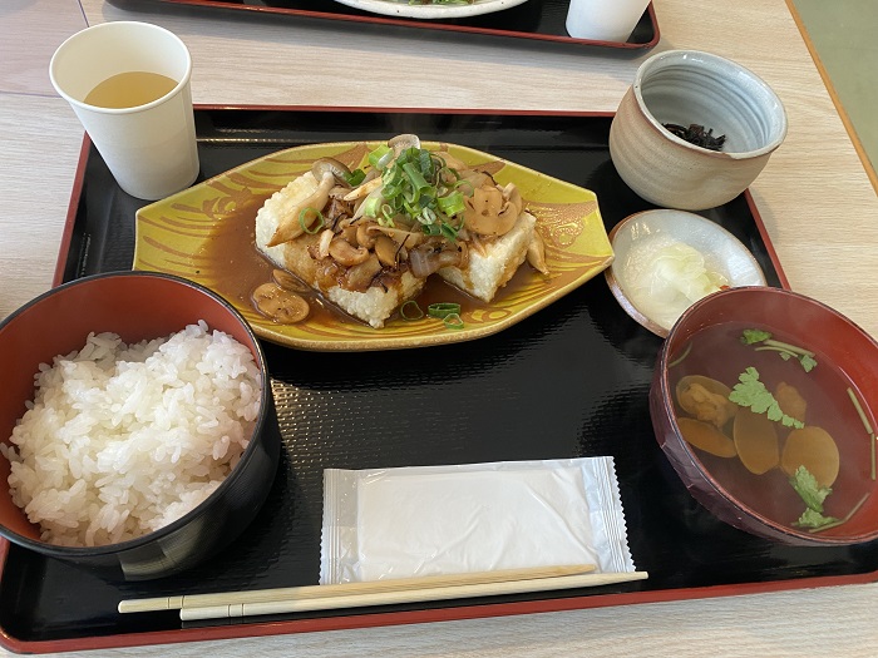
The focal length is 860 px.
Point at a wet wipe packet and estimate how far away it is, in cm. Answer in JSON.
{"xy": [470, 520], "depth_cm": 35.3}
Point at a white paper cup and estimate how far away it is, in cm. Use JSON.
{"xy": [141, 128], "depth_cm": 39.2}
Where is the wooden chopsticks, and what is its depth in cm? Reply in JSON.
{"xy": [379, 590], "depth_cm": 33.1}
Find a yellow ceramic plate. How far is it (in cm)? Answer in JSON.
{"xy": [251, 183], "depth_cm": 43.8}
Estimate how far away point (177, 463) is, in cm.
32.7
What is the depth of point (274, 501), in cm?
35.7
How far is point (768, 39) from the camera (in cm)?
55.7
